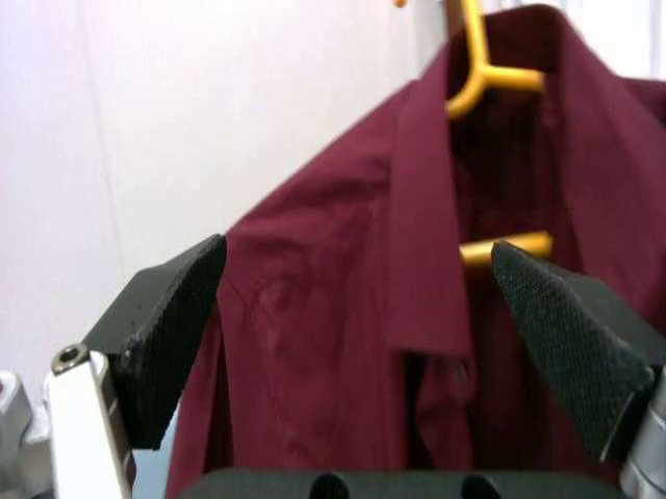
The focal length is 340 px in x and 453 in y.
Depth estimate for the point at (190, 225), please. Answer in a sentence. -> Along the camera's viewing axis, the point at (190, 225) is 64.5cm out.
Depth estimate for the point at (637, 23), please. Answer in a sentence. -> Along the camera's viewing axis, the point at (637, 23) is 61.5cm out.
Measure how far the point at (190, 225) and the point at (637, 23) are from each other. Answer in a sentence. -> The distance from the point at (190, 225) to the point at (637, 23) is 87.2cm.
